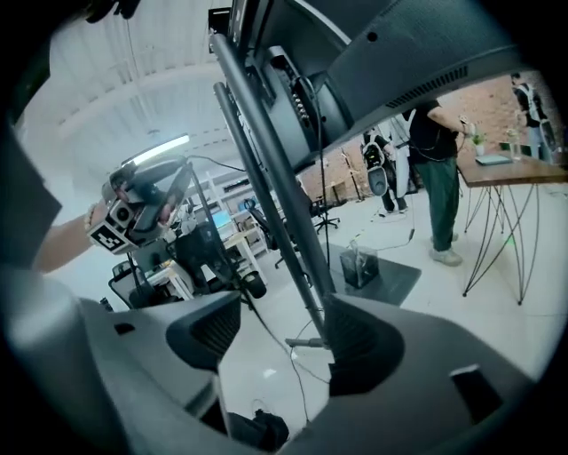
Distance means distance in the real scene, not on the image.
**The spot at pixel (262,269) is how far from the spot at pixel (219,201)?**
4.8 feet.

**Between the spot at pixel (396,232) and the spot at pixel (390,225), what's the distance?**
0.9 feet.

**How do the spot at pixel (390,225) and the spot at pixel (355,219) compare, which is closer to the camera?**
The spot at pixel (390,225).

